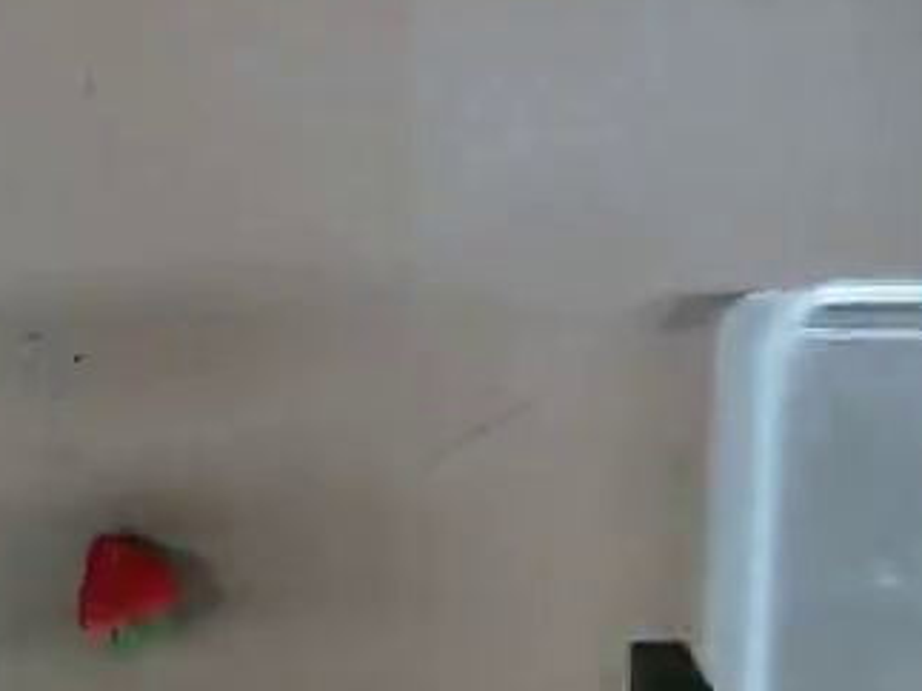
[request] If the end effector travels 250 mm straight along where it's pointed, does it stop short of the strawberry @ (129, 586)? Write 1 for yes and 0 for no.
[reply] 0
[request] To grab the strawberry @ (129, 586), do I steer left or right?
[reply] left
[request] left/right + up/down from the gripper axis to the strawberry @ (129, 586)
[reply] left by 67 mm, down by 65 mm
